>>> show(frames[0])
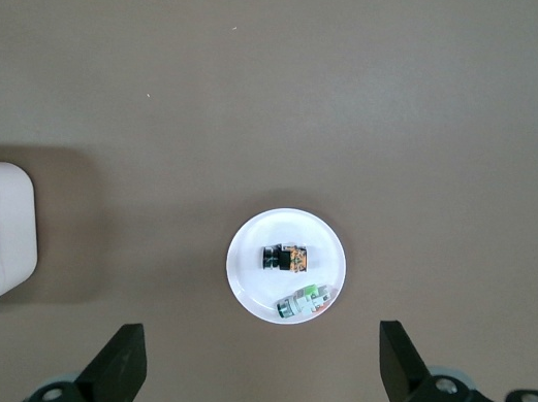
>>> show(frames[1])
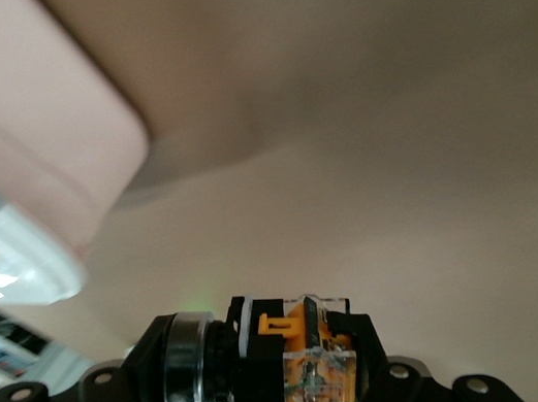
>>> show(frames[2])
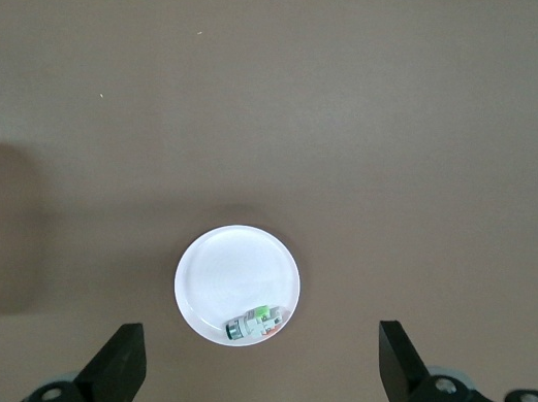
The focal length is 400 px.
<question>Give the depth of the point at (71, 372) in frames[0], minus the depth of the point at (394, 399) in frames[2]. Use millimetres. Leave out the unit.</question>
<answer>571</answer>
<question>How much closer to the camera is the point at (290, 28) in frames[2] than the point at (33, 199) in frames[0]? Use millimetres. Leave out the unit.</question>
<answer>85</answer>
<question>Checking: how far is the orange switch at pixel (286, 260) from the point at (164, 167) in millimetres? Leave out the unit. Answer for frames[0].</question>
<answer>239</answer>
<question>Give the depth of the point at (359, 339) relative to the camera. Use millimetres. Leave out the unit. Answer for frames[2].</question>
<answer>625</answer>
